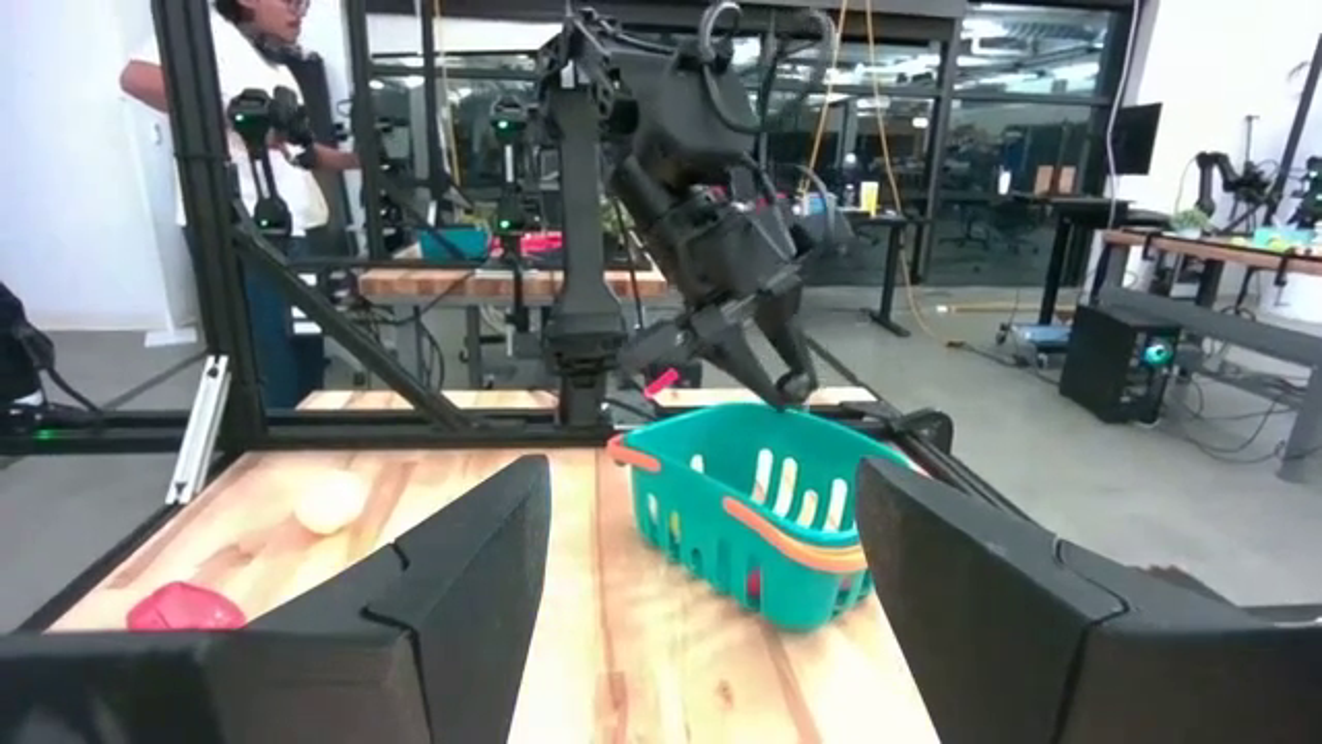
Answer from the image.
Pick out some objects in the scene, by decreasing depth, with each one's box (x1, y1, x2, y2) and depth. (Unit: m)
black monitor: [1111, 103, 1163, 176]; 3.473 m
black computer tower: [1060, 306, 1179, 424]; 3.201 m
teal plastic basket: [419, 225, 492, 260]; 1.972 m
pale yellow ball: [295, 471, 368, 535]; 0.562 m
teal plastic basket: [607, 403, 917, 630]; 0.426 m
red object: [126, 583, 246, 632]; 0.393 m

